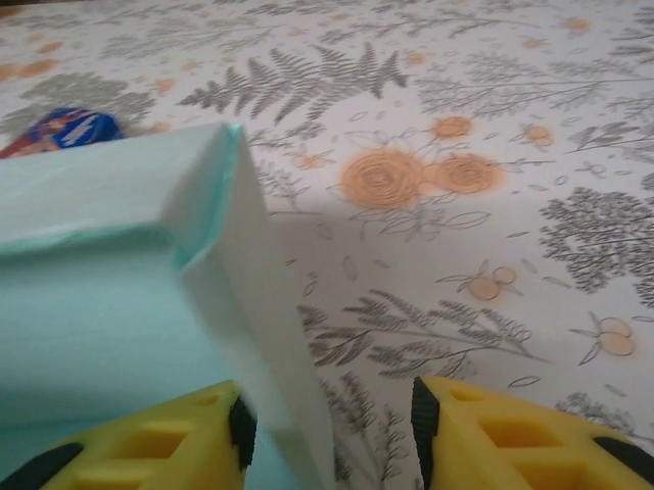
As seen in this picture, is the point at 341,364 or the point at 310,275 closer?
the point at 341,364

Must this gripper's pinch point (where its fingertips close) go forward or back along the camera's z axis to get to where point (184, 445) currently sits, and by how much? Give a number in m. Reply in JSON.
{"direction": "back", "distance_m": 0.031}

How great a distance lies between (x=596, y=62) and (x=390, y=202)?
174 mm

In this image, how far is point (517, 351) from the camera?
0.470ft

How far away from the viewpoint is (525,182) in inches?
7.60

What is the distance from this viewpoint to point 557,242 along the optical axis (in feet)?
0.557

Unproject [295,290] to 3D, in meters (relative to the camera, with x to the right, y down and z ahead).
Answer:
(-0.015, 0.020, 0.171)

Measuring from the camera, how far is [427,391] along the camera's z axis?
81 mm

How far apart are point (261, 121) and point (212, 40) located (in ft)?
0.454

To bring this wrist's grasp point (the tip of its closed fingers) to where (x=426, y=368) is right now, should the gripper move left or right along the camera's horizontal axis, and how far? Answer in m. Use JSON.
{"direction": "right", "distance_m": 0.034}

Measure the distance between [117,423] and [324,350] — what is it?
0.091m

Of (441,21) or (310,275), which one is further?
(441,21)

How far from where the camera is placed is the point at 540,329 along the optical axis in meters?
0.147

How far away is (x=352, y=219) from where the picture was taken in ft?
0.629

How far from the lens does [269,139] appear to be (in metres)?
0.239

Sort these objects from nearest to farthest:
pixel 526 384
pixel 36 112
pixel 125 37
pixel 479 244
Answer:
pixel 526 384 < pixel 479 244 < pixel 36 112 < pixel 125 37

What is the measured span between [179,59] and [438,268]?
275mm

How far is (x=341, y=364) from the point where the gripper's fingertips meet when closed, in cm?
5.6

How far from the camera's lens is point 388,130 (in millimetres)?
231

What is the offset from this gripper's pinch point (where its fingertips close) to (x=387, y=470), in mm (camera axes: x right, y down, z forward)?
(17, 36, 32)

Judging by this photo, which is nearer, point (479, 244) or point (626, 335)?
point (626, 335)

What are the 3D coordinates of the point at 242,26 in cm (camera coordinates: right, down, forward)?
(-7.6, -19.0, 34.5)

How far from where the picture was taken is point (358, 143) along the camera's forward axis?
0.226 metres

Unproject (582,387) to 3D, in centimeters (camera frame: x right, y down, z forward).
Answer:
(8.5, 4.8, 13.3)

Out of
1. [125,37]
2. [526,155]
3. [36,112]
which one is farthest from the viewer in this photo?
[125,37]

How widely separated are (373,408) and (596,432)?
8.3 cm

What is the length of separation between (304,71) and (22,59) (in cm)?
27.2
